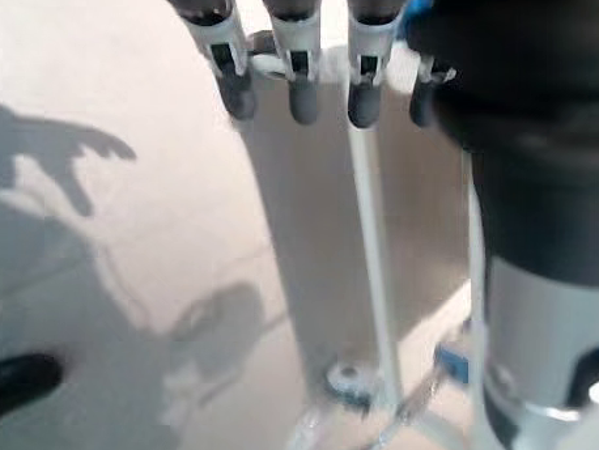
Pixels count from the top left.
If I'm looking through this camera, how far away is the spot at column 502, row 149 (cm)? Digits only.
6.7
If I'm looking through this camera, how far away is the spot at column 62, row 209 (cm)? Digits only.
56.0
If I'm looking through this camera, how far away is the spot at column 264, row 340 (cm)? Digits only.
80.4
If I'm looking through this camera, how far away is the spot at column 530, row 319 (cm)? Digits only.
8.7
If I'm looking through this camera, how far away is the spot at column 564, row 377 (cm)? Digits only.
8.9
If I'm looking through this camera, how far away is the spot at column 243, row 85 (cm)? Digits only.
16.4
